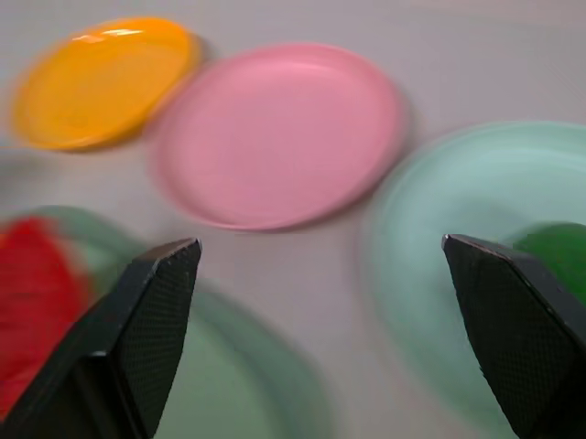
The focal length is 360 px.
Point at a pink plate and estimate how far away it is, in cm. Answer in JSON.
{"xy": [281, 133], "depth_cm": 29.8}
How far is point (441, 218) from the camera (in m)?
0.224
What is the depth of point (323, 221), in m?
0.245
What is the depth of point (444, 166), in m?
0.238
